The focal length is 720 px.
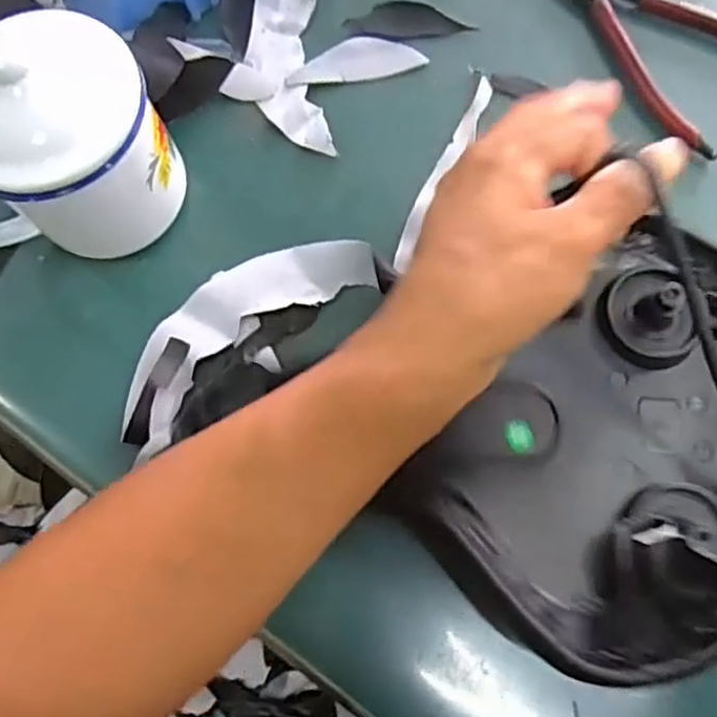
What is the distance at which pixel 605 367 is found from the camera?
0.970 ft

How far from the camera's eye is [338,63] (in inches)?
15.36

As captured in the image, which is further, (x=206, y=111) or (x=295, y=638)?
(x=206, y=111)

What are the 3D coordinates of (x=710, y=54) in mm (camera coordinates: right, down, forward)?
(194, -169, 379)

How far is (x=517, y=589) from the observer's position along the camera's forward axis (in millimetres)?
261

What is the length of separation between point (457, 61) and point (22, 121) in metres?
0.22

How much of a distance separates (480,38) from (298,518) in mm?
288

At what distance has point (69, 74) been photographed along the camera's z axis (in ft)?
0.94

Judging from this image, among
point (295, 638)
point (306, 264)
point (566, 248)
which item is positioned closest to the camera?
point (566, 248)

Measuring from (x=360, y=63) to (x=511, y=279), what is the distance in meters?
0.23

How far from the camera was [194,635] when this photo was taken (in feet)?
0.79

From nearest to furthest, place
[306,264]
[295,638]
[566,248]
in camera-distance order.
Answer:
[566,248], [295,638], [306,264]

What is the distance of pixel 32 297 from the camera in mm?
371

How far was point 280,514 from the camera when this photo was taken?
0.763 feet

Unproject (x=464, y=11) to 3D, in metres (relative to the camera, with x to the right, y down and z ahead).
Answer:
(0.060, -0.198, 0.393)

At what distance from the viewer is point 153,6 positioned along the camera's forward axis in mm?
383

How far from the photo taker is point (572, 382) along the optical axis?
29.4cm

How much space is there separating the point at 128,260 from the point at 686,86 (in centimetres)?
31.4

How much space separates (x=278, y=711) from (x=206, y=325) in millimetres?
238

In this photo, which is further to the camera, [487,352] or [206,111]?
[206,111]

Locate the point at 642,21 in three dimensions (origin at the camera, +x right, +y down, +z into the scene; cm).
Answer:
(15.9, -19.0, 38.4)

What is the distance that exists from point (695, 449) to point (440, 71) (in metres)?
0.24
